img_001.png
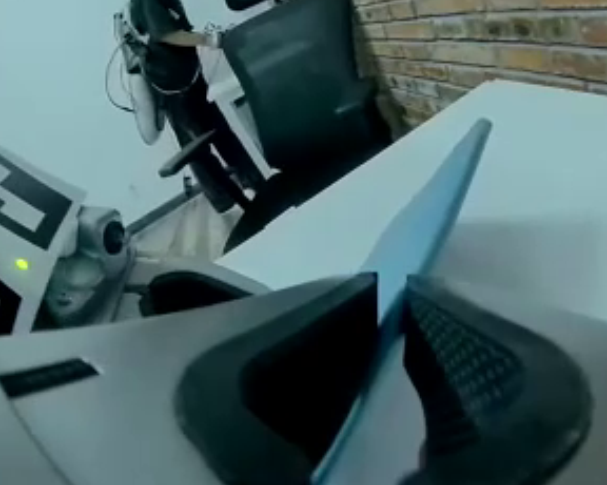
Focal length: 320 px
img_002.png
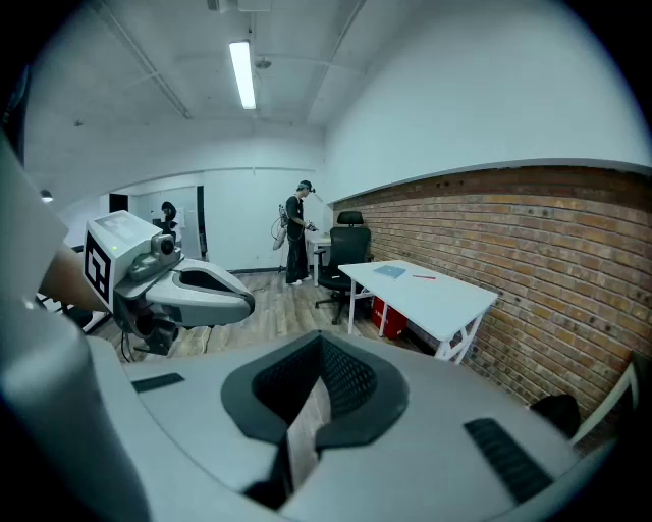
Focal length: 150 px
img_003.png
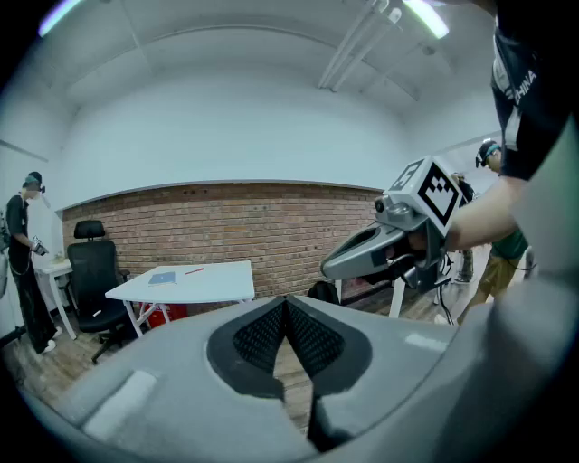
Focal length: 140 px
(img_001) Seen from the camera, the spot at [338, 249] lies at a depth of 31.0 cm.
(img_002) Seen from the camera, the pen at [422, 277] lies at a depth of 84.6 cm.
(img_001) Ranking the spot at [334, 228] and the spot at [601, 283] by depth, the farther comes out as the spot at [334, 228].
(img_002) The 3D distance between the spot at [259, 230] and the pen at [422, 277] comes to 291.8 cm.
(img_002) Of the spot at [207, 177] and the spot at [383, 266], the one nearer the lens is the spot at [383, 266].
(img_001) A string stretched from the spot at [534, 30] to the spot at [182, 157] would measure 90.1 cm.
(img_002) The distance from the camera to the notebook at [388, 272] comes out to 91.9 cm.
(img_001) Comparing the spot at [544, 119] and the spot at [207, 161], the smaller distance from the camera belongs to the spot at [544, 119].
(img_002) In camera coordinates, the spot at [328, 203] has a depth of 301.8 cm.
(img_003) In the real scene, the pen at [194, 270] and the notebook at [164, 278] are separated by 21.9 cm, point to point.
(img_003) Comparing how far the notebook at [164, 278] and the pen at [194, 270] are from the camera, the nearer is the notebook.
